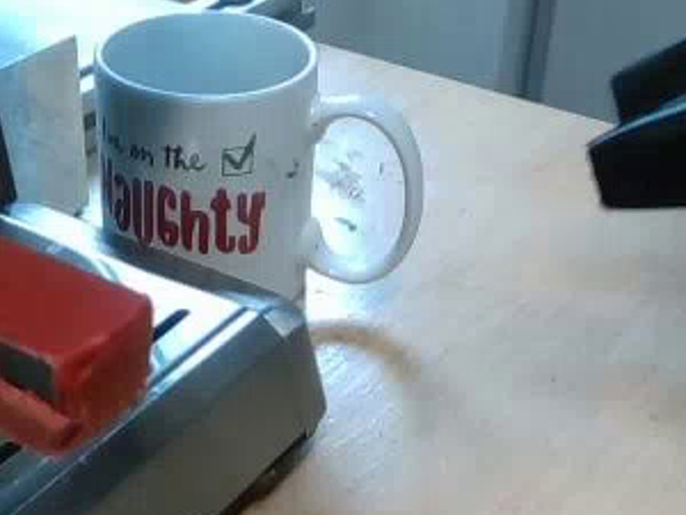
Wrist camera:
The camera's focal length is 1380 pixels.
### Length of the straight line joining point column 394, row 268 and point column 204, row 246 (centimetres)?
10.1 cm

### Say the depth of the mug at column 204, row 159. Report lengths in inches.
18.9 in

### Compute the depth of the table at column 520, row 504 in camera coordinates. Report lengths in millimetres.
445 mm

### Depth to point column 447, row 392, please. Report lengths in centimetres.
49.8 cm

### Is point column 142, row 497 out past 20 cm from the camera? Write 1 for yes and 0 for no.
1

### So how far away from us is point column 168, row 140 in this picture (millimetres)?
477 mm

